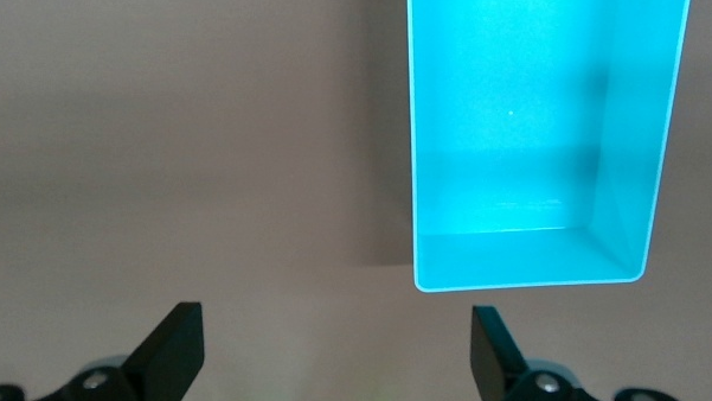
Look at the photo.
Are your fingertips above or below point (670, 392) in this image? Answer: above
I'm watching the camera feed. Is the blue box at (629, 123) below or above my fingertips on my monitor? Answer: above
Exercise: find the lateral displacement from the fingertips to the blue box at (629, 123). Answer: right: 277 millimeters
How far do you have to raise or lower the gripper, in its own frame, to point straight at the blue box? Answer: up: 50 millimeters
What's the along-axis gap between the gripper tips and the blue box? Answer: ~305 millimeters
